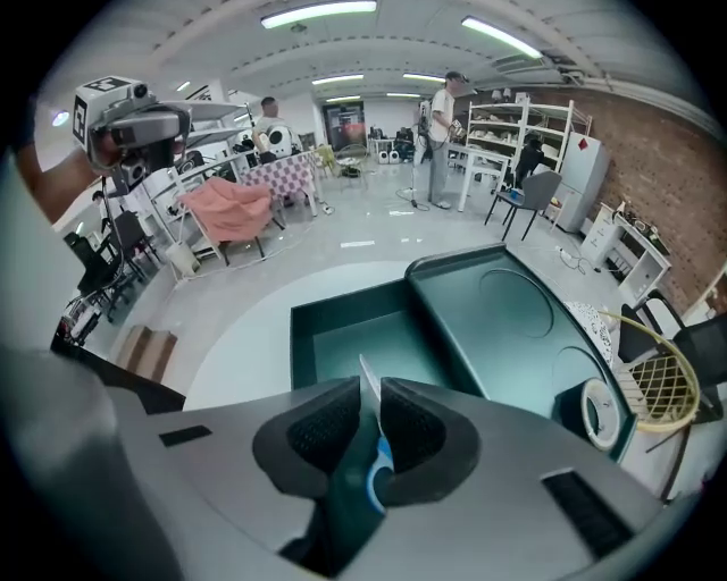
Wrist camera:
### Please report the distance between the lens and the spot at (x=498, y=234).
5.5 feet.

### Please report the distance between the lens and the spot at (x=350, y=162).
8.2 feet.

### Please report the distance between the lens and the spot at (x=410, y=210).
6.9 feet.

